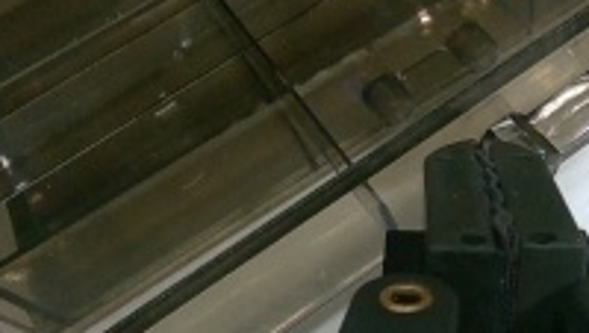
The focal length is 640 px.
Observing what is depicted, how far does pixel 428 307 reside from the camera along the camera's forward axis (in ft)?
0.22

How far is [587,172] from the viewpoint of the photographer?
14.9 cm

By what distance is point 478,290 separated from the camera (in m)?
0.07

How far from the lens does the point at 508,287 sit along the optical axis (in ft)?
0.24

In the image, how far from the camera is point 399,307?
6.9 centimetres

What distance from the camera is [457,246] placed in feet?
0.24

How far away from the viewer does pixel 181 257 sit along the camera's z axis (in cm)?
17.5

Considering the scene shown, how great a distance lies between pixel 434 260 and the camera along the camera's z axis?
0.07 metres

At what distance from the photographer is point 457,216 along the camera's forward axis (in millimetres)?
81
